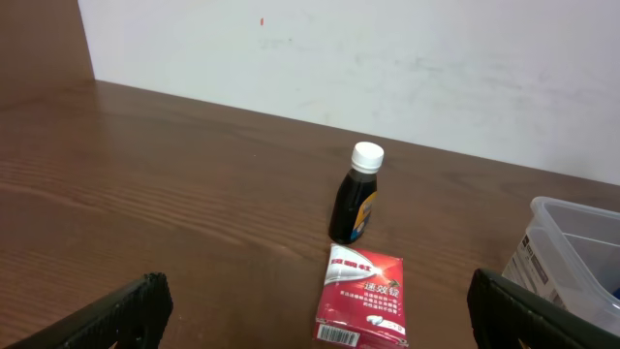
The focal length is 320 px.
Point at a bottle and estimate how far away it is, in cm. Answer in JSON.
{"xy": [356, 195], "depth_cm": 32.1}
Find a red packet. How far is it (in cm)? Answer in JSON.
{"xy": [360, 314], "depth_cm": 23.8}
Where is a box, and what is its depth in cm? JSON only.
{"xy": [565, 261], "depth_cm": 24.0}
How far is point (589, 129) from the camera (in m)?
0.531
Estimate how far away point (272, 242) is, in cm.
33.8
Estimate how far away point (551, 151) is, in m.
0.561
